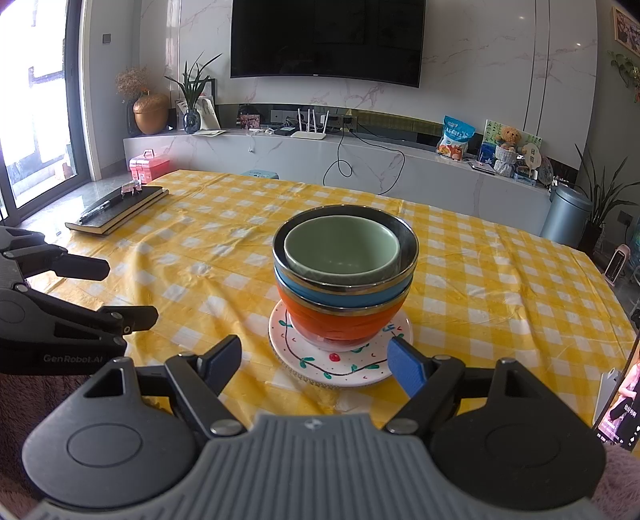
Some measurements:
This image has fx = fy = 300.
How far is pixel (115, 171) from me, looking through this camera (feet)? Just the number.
7.0

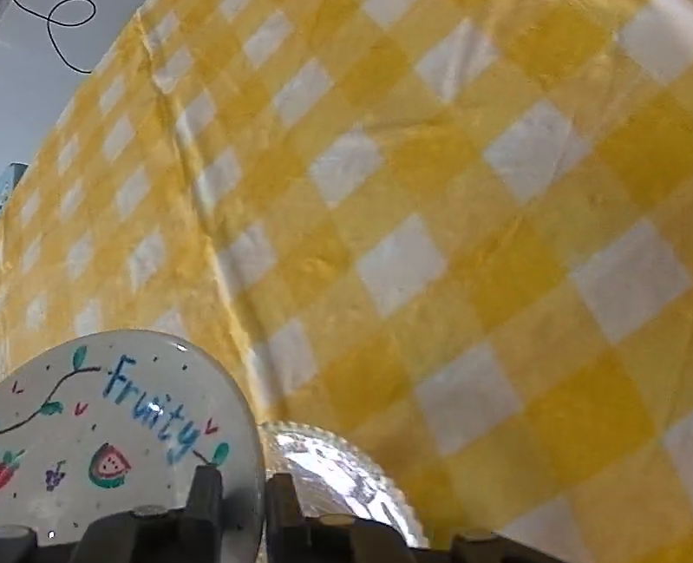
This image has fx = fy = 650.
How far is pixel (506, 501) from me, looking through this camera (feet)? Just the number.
0.6

